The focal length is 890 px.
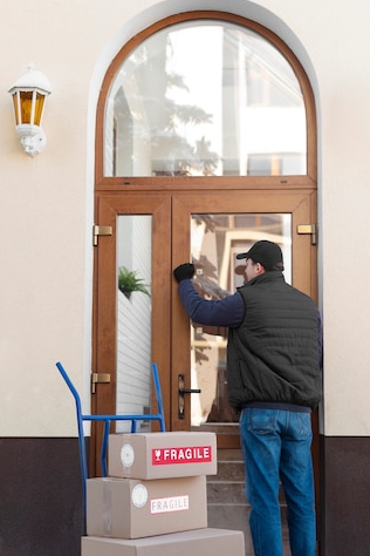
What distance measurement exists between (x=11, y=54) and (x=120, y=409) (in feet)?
7.01

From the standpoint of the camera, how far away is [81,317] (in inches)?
194

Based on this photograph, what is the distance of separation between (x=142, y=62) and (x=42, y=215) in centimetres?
117

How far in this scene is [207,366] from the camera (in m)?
5.09

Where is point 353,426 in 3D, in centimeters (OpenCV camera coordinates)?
(91, 80, 482)

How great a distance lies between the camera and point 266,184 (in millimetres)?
5219

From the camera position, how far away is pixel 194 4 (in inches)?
209

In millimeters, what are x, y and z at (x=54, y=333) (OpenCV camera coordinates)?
(-724, 309, 4928)

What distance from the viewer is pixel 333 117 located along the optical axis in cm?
507

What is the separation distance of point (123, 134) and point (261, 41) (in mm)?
1005

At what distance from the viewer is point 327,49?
201 inches

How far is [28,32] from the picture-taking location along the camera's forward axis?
5174mm

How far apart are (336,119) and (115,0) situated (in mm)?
1439

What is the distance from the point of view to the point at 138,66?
5.45 metres

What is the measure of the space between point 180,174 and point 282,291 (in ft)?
3.49

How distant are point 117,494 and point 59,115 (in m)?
2.40

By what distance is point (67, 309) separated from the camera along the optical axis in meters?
4.94

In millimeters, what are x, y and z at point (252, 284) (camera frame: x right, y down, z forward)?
(360, 35, 4769)
